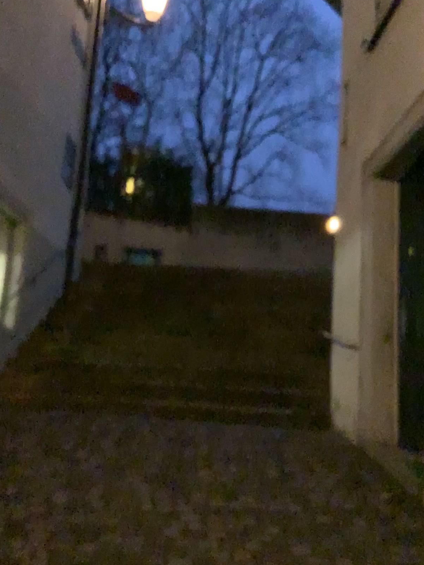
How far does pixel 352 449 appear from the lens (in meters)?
4.38

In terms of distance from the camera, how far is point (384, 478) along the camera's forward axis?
3653 mm

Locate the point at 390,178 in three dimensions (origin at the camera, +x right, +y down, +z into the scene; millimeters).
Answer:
(1377, -806, 4441)

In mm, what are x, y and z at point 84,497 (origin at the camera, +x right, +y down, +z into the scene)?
(-688, 1158, 3104)

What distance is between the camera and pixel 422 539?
2.81 meters

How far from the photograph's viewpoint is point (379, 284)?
14.8ft

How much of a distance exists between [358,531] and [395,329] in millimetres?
1837

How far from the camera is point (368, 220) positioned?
466cm

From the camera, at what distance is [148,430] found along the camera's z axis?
460cm

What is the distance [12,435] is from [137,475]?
4.12 ft

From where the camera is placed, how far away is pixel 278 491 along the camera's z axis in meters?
3.34

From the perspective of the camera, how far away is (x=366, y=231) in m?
4.69

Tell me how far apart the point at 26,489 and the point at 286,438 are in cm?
213

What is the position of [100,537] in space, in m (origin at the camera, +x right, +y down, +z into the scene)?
(-0.51, 1.15, 2.61)

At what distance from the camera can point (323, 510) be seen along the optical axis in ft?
10.2

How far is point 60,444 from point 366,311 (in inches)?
101
